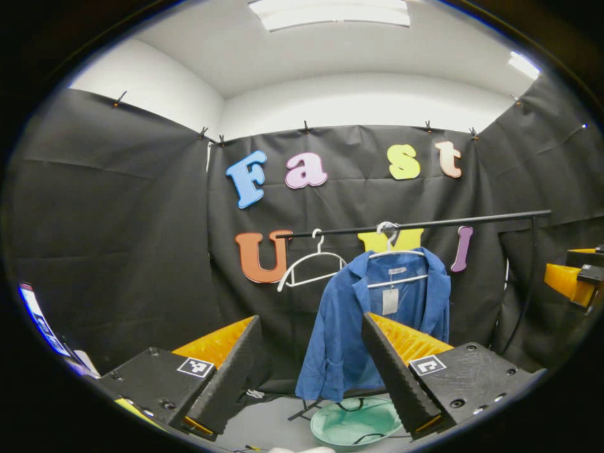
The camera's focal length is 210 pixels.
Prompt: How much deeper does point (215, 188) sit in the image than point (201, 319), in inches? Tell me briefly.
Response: Relative to the camera, point (215, 188) is deeper than point (201, 319) by 9.9 in.

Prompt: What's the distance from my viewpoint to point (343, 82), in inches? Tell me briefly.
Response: In camera coordinates, point (343, 82) has a depth of 57.3 in.

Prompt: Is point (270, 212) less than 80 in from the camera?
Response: Yes.

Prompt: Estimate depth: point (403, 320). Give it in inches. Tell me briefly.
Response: The distance between the lens and point (403, 320) is 19.7 in.

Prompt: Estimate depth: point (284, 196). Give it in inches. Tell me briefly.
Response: Point (284, 196) has a depth from the camera of 41.1 in.

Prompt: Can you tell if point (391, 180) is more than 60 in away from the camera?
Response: No.

